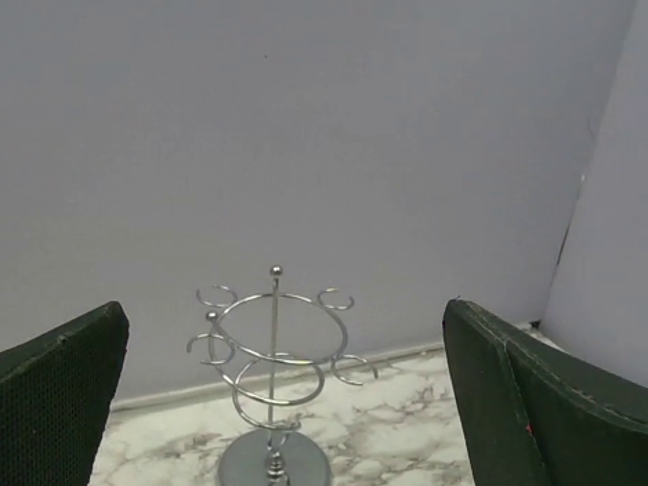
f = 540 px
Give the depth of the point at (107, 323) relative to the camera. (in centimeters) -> It's 13.1 cm away.
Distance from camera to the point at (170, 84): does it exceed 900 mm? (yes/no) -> No.
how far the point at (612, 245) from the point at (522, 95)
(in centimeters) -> Looks like 32.7 cm.
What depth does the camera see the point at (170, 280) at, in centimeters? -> Approximately 74.7 cm.
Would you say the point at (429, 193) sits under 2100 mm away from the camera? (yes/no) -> Yes.
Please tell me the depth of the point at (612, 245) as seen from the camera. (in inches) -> 38.3 in.
